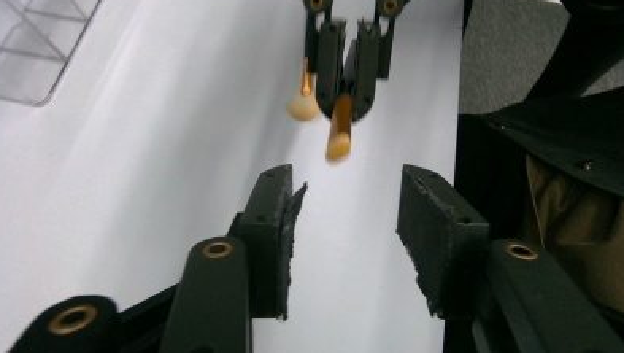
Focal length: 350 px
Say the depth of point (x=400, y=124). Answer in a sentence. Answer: I'd say 275 mm.
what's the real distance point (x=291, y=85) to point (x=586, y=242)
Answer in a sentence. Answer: My estimate is 285 mm.
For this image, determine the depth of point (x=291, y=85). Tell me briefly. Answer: Roughly 283 mm from the viewpoint.
